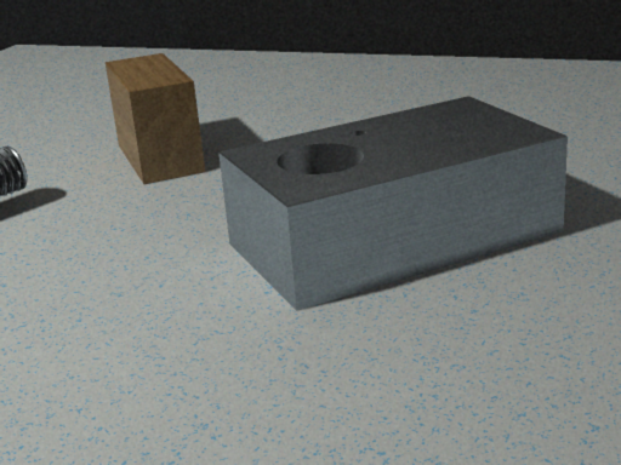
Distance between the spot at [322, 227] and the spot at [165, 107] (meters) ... 0.136 m
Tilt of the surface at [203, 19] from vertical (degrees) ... 0°
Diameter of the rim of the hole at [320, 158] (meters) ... 0.030 m
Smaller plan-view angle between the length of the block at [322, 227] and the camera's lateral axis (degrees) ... 26°
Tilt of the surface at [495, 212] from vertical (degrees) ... 0°
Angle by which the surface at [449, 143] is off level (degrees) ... 0°
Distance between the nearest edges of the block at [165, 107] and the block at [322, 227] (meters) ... 0.076 m
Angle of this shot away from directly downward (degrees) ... 65°
